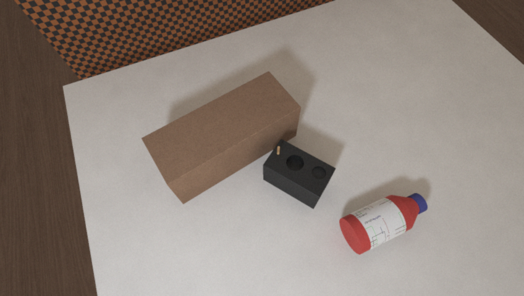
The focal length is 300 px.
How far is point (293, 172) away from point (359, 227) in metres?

Approx. 0.120 meters

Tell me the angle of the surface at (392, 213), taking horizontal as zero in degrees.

Approx. 1 degree

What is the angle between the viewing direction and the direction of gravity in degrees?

Approx. 27 degrees

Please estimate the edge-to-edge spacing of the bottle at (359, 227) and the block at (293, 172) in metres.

Approx. 0.041 meters

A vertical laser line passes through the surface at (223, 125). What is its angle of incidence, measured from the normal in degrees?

Approx. 0 degrees

